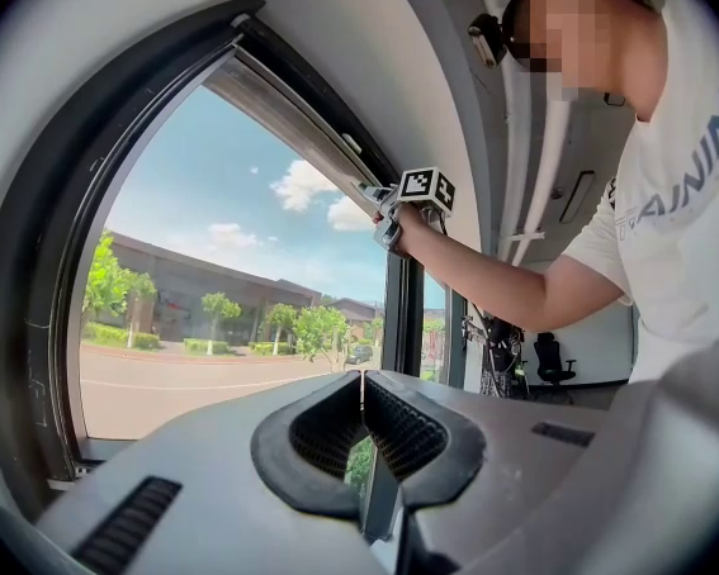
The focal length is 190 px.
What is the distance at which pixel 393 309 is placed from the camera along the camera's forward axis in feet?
2.38

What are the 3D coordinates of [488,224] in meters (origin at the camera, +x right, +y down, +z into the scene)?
(1.116, -0.532, 1.421)

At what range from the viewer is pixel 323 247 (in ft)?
1.68

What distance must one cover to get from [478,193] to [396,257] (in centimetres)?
88.1

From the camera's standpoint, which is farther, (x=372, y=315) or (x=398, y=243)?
(x=372, y=315)

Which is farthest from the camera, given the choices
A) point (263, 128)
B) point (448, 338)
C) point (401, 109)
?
point (448, 338)

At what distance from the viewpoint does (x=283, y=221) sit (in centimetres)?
40.8

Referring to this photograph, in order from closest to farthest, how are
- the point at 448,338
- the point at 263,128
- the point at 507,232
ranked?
the point at 263,128
the point at 507,232
the point at 448,338

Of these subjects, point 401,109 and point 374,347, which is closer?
point 401,109

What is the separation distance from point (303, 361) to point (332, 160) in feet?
1.93

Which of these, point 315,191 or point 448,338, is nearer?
point 315,191

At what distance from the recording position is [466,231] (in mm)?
1138

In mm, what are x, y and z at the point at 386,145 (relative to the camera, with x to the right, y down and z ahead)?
(99, -528, 604)

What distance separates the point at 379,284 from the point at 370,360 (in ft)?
0.94

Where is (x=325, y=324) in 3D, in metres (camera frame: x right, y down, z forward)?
(-0.092, 0.101, 0.508)

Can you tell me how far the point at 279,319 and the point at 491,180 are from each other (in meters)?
1.35

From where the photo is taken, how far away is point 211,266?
28.3 cm

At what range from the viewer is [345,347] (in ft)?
1.88

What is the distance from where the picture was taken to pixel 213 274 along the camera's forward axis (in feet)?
0.94

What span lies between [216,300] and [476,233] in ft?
4.59

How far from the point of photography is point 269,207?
0.38 meters

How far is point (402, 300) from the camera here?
2.357ft

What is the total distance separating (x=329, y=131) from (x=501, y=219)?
1488mm
